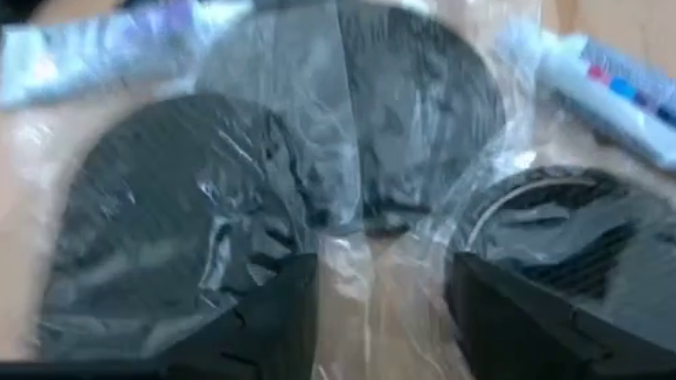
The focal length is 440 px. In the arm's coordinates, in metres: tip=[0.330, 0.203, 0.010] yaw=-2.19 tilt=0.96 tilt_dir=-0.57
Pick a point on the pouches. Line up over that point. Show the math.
Pouches: pixel (353, 179)
Spot straight below the gripper: (383, 281)
Offset right in the picture ≈ -0.007 m
Offset up in the picture ≈ 0.025 m
Picture right, in the arm's axes = (cos(yaw), sin(yaw)) = (cos(-2.19), sin(-2.19)) = (-0.580, -0.814)
Picture up, in the arm's axes = (-sin(yaw), cos(yaw)) = (0.814, -0.580)
Move = offset right × picture right + offset up × picture up = -0.007 × (-0.580, -0.814) + 0.025 × (0.814, -0.580) = (0.024, -0.009) m
Goal = tip + move = (0.330, 0.203) + (0.024, -0.009) = (0.354, 0.194) m
Length of the move = √(0.024² + (-0.009)²) = 0.026 m
Lined up already (within 0.02 m)? 0.026 ≥ 0.02, so no
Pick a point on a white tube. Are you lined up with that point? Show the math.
White tube: pixel (108, 48)
Spot straight below the gripper: (383, 281)
Offset right in the picture ≈ -0.094 m
Offset up in the picture ≈ 0.085 m
Picture right, in the arm's axes = (cos(yaw), sin(yaw)) = (cos(-2.19), sin(-2.19)) = (-0.580, -0.814)
Picture up, in the arm's axes = (-sin(yaw), cos(yaw)) = (0.814, -0.580)
Move = offset right × picture right + offset up × picture up = -0.094 × (-0.580, -0.814) + 0.085 × (0.814, -0.580) = (0.124, 0.027) m
Goal = tip + move = (0.330, 0.203) + (0.124, 0.027) = (0.454, 0.230) m
Length of the move = √(0.124² + 0.027²) = 0.127 m
Lined up (within 0.02 m)? 0.127 ≥ 0.02, so no
